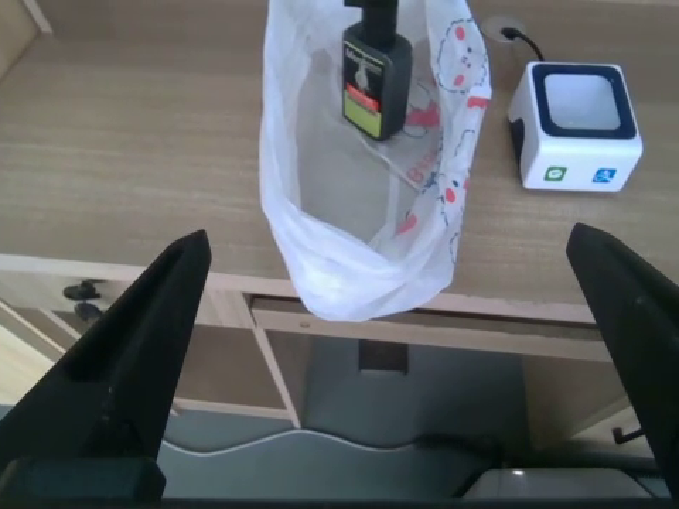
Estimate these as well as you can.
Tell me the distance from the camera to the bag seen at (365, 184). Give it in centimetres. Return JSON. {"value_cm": 44.9}
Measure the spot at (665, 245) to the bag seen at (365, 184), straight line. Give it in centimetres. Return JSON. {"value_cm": 27.6}
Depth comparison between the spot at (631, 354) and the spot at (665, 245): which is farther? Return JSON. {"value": "spot at (665, 245)"}
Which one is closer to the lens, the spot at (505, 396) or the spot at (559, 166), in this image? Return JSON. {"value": "spot at (559, 166)"}
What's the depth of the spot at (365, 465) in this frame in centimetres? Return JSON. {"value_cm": 95.6}
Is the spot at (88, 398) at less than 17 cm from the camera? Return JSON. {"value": true}
